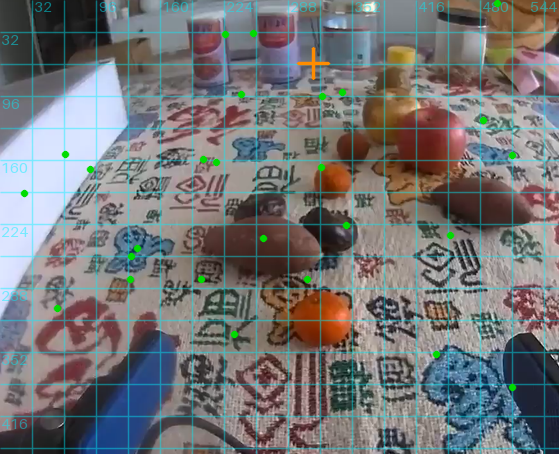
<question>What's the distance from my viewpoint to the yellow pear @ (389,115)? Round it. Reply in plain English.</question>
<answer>Looks like 15 inches.</answer>
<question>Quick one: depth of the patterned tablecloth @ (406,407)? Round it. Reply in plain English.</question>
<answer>That's 7 inches.</answer>
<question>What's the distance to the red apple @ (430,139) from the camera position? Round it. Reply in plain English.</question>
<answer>I'd say 13 inches.</answer>
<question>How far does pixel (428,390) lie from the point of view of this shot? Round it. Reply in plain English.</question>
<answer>8 inches or so.</answer>
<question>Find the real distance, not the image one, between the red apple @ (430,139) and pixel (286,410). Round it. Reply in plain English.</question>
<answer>It's about 10 inches.</answer>
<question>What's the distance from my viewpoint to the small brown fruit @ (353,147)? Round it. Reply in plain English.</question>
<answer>15 inches from the camera.</answer>
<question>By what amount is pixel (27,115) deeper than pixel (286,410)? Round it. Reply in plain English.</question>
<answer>It's 5 inches farther away.</answer>
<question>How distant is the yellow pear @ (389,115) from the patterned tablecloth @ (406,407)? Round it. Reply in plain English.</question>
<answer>11 inches or so.</answer>
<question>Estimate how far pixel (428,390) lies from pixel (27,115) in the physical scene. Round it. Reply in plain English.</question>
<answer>About 17 inches apart.</answer>
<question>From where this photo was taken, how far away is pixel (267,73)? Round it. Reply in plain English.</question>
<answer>Pixel (267,73) sits about 23 inches away.</answer>
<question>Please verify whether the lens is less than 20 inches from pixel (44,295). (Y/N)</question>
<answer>Y</answer>
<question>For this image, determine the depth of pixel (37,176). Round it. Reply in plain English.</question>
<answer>About 13 inches.</answer>
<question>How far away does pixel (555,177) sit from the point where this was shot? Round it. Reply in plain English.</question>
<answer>13 inches or so.</answer>
